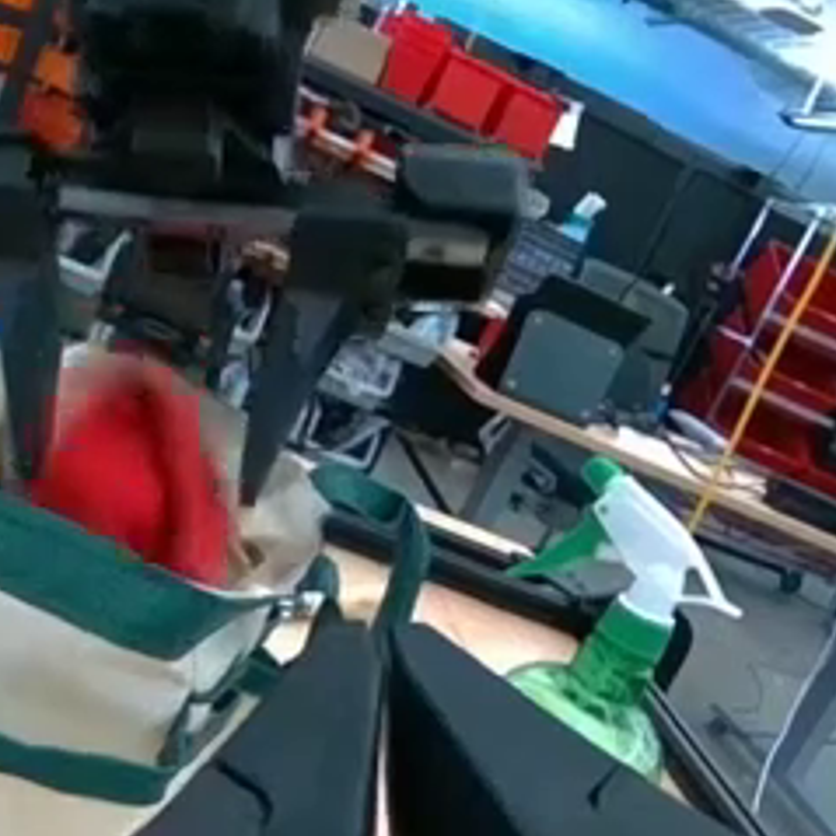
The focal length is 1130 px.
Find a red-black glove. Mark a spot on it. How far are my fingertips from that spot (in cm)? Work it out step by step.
Where the fingertips would meet: pixel (371, 664), depth ≈ 10.9 cm
Red-black glove: pixel (127, 480), depth ≈ 28.6 cm
Forward = object depth - fingertip depth = 28.6 - 10.9 = 17.7 cm
Right of the fingertips ≈ -4.5 cm
Down from the fingertips ≈ -1.6 cm
Straight-line distance = √(forward² + right² + down²) = √(17.7² + (-4.5)² + (-1.6)²) = 18.3 cm
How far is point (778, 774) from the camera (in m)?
3.069
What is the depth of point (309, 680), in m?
0.090
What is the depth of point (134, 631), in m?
0.244
